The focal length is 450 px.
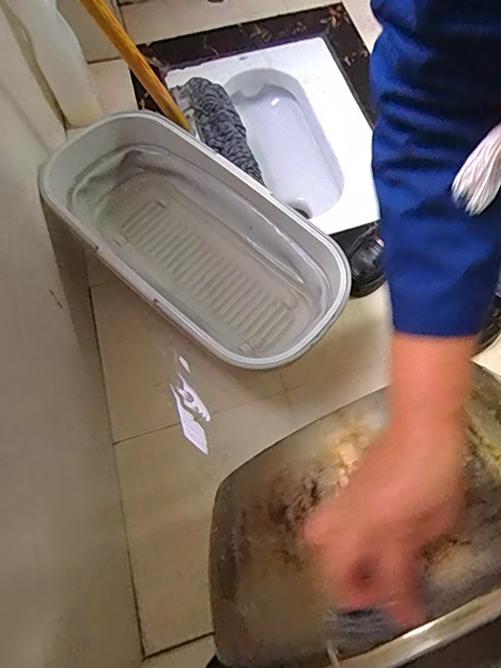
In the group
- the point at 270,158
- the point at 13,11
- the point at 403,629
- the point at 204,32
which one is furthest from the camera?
the point at 270,158

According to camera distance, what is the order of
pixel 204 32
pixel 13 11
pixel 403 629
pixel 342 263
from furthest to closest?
1. pixel 204 32
2. pixel 13 11
3. pixel 342 263
4. pixel 403 629

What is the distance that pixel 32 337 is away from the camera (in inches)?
32.63

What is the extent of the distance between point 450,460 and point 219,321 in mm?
574

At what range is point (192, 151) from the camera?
80.8cm

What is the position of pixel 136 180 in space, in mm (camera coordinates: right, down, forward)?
(-223, -304, 883)

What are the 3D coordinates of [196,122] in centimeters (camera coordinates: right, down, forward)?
(-11.5, -45.0, 93.4)

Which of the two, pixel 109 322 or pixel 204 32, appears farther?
pixel 204 32

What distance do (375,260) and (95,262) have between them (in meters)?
0.526

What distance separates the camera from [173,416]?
78.7 centimetres

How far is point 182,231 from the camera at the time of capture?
0.881 m

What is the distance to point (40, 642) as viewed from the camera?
1.430 ft

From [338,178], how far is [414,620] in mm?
983

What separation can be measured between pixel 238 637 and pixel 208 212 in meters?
0.709

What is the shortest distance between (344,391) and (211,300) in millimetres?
293

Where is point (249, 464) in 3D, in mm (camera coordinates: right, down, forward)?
(1, 119, 425)

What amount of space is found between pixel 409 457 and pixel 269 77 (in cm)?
107.3

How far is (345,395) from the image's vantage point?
787 millimetres

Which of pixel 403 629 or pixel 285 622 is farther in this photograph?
pixel 285 622

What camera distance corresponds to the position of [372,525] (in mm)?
272

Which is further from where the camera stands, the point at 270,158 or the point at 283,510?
the point at 270,158

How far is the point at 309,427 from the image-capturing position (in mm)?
394

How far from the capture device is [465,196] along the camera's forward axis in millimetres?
256
